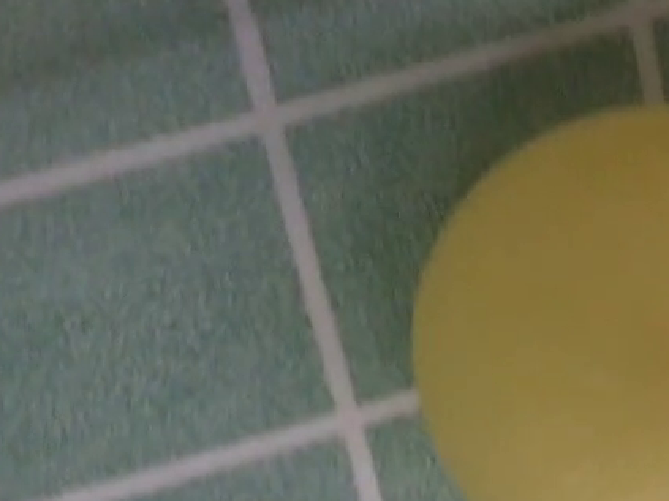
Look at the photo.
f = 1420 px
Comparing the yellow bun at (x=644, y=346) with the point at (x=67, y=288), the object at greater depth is the point at (x=67, y=288).
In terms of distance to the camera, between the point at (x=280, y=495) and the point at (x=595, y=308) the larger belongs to the point at (x=280, y=495).
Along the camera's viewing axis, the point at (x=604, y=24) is 7 inches out.
